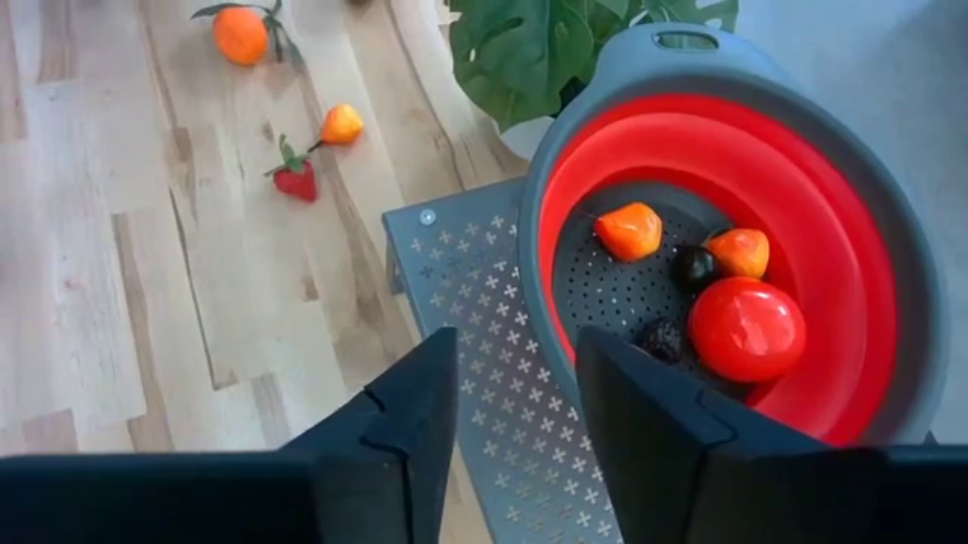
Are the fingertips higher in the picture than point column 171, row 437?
Yes.
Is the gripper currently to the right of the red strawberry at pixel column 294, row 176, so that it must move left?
Yes.
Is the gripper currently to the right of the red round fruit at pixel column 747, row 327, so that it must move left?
No.
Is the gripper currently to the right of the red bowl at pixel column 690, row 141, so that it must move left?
No.
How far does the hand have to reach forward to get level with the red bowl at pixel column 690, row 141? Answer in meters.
0.176
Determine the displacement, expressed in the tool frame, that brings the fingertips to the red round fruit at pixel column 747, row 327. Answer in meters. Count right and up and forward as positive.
(0.119, -0.054, 0.119)
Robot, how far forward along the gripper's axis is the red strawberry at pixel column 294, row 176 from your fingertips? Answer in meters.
0.291
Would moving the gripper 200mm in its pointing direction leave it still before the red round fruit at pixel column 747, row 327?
No.
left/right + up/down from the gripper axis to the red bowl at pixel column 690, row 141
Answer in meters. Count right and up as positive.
(0.102, 0.028)
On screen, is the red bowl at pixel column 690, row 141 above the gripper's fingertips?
Yes.
